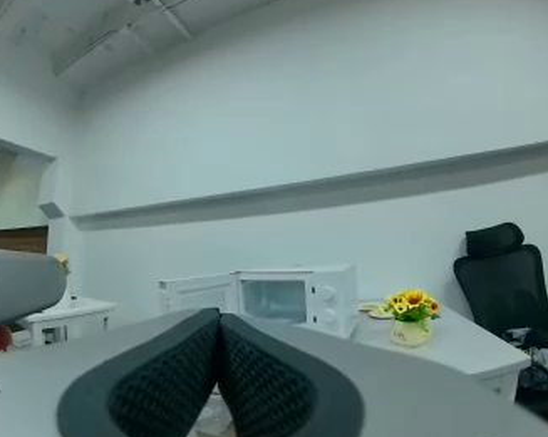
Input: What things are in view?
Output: Microwave, potted flowers, chair, tables, small plate, gripper fingers
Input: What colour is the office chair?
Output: Black
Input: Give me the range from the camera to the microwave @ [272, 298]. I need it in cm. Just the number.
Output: 126
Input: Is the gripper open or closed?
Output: The gripper looks closed, with its fingertips together.
